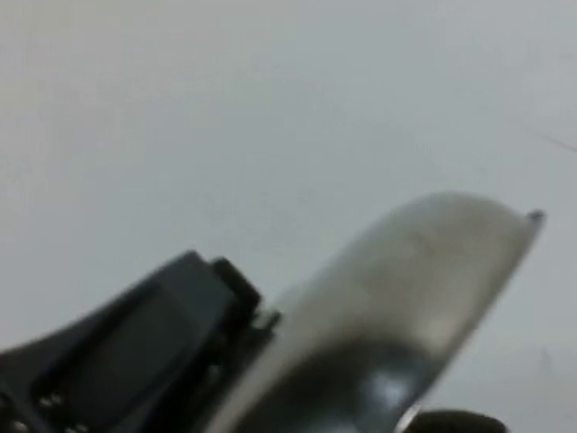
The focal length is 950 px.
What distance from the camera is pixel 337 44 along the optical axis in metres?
0.53

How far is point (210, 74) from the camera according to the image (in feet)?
1.89

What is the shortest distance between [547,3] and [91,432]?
326mm

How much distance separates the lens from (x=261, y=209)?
2.049 ft

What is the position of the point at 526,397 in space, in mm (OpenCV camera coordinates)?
(162, 124, 643)

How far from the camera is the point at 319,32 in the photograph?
1.749 ft

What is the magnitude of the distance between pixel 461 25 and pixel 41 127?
299 mm

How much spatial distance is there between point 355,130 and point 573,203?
13.0 cm

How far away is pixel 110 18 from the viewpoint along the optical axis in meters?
0.58

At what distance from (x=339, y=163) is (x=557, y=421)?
24.0 cm

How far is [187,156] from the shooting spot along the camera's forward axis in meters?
0.62

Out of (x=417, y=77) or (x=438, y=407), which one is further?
(x=438, y=407)

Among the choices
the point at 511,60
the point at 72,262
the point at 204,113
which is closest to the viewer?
the point at 511,60

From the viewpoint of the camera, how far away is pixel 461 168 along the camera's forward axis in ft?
1.81

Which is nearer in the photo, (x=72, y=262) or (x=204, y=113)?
(x=204, y=113)

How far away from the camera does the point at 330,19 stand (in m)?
0.53

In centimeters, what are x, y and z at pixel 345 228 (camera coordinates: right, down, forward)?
(3.6, 0.7, 60.6)

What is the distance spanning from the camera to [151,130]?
2.029 feet

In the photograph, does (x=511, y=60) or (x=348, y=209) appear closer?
(x=511, y=60)

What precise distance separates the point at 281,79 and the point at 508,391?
0.876ft

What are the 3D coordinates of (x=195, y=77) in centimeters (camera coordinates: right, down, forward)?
(-5.6, -8.3, 58.1)

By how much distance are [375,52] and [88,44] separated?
18.3cm

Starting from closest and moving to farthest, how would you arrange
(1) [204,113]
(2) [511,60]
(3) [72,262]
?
(2) [511,60]
(1) [204,113]
(3) [72,262]
